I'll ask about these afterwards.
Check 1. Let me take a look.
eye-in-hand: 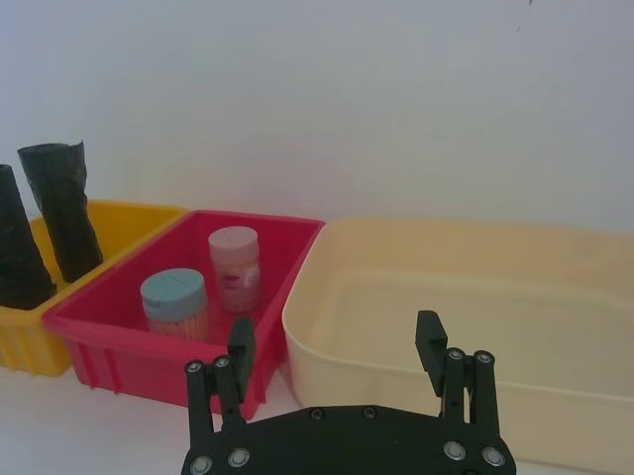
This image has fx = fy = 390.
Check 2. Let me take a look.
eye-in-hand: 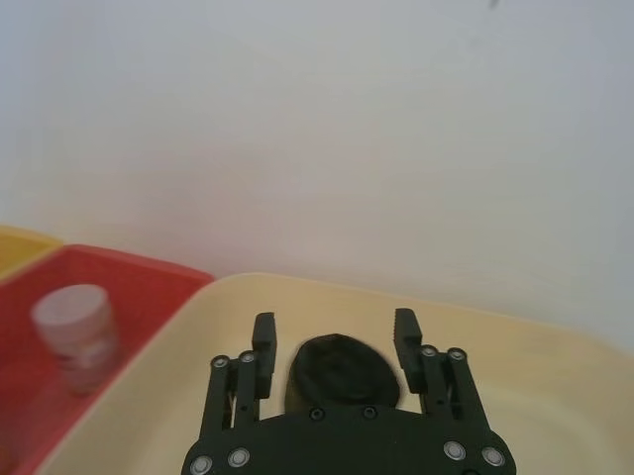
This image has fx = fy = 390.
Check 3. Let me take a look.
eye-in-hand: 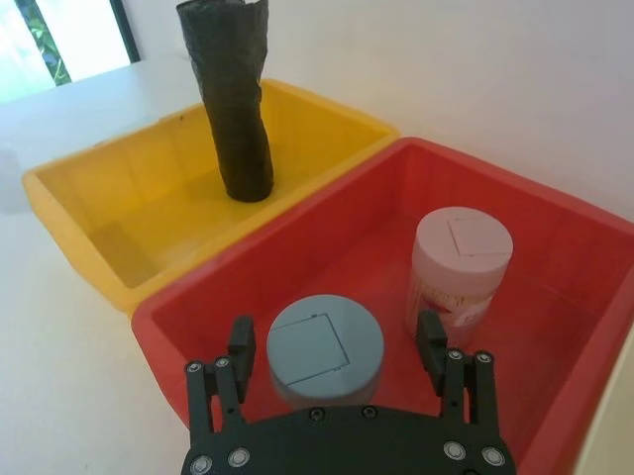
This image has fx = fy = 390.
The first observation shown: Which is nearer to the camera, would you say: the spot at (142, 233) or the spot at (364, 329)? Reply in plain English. For the spot at (142, 233) versus the spot at (364, 329), closer to the camera is the spot at (364, 329).
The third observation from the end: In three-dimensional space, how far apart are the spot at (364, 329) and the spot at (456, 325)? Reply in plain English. As the crow flies, the spot at (364, 329) to the spot at (456, 325) is 3.8 inches.
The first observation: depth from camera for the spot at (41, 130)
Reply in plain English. The camera is separated from the spot at (41, 130) by 22.7 inches.
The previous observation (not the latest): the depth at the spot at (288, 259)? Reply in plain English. The image puts the spot at (288, 259) at a depth of 18.0 inches.
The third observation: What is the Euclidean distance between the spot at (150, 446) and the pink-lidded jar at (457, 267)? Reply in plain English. Measured point to point, the spot at (150, 446) and the pink-lidded jar at (457, 267) are 7.8 inches apart.
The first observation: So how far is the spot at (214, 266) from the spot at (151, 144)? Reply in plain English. The vector from the spot at (214, 266) to the spot at (151, 144) has a length of 10.1 inches.
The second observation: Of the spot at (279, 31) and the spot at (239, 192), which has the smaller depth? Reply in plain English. Of the spot at (279, 31) and the spot at (239, 192), the one in front from the camera's view is the spot at (279, 31).
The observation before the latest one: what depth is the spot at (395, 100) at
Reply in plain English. The spot at (395, 100) appears at a camera distance of 13.0 inches.
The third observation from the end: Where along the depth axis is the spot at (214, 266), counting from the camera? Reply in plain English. The camera is separated from the spot at (214, 266) by 15.7 inches.
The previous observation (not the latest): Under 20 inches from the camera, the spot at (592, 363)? Yes.
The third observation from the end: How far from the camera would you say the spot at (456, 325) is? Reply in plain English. The estimated depth of the spot at (456, 325) from the camera is 15.8 inches.
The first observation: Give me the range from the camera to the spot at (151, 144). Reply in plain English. The camera depth at the spot at (151, 144) is 21.6 inches.
